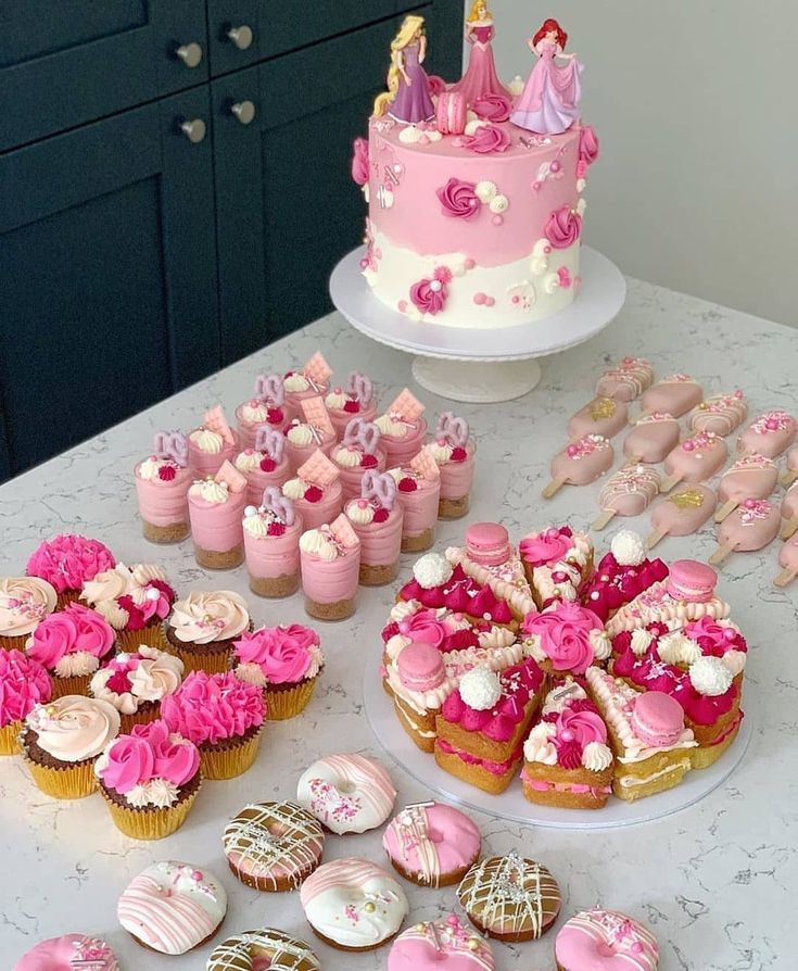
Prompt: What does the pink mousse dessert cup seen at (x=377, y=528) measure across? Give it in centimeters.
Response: 4.1

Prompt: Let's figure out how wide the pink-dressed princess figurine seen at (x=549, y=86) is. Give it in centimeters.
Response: 5.0

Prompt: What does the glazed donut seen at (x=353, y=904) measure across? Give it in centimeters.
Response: 7.4

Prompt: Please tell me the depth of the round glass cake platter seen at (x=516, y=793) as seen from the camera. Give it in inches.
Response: 56.2

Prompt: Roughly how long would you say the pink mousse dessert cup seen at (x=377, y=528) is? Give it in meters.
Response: 0.095

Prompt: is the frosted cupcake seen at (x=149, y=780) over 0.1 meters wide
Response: No

